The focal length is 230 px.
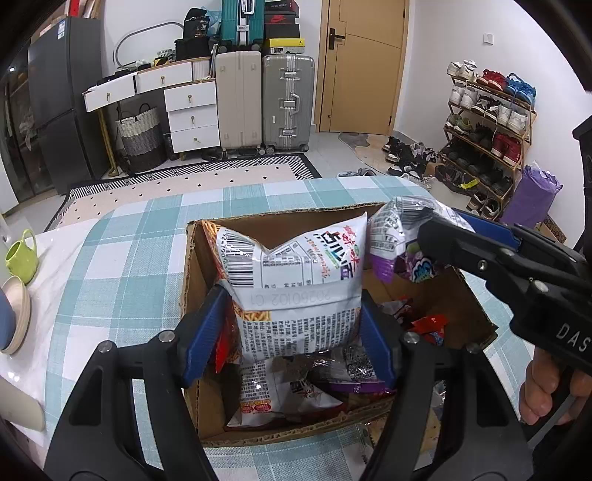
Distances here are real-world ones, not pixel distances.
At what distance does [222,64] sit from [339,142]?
148.1 centimetres

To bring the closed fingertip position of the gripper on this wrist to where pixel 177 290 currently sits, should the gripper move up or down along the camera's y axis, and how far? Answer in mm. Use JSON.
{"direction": "down", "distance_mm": 48}

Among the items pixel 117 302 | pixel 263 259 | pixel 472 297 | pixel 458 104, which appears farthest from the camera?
pixel 458 104

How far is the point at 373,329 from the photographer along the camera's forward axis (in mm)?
82

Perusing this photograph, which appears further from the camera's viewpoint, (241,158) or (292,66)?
(241,158)

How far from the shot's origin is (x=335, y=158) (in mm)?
1976

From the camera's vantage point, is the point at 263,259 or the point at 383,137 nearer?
the point at 263,259

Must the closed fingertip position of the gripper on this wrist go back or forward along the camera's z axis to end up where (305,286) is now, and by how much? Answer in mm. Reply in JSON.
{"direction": "back", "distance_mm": 32}

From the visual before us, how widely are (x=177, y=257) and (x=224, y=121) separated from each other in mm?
1643

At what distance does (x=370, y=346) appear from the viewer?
0.081 metres

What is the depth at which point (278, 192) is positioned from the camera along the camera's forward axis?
468 mm

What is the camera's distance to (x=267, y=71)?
4.714 feet

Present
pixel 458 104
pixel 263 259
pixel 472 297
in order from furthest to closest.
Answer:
1. pixel 458 104
2. pixel 472 297
3. pixel 263 259

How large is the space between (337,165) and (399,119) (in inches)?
68.22

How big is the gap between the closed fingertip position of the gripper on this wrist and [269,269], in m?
0.040

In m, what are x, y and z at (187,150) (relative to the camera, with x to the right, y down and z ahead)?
(-0.876, -0.708, 1.729)

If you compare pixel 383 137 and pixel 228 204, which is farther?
pixel 383 137

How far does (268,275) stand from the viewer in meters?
0.097

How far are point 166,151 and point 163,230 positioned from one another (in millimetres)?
1844

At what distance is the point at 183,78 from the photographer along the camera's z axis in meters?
1.328

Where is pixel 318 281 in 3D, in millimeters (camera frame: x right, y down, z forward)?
(12, 21, 98)

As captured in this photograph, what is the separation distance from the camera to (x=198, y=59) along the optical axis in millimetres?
1279

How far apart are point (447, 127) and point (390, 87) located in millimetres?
1200

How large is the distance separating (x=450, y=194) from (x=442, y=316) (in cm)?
127.5

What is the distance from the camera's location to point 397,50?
194.9 centimetres

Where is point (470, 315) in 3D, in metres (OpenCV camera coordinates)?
(0.165, 0.075, 0.149)

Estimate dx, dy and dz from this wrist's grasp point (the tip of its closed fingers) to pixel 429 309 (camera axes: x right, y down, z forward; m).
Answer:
(0.153, 0.048, 0.074)
